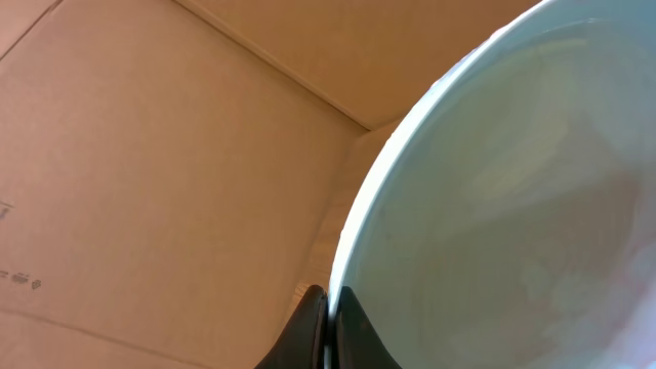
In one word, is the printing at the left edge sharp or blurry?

Blurry

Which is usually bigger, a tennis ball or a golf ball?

A tennis ball

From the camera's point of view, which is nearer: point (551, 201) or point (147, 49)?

Point (551, 201), by the look of it.

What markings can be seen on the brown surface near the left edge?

There are a few small, dark printed marks on it.

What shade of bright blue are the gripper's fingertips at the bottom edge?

They're black, not blue.

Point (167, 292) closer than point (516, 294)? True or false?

False

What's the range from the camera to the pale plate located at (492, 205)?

103 millimetres or so.

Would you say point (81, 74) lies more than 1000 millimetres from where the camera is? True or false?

False

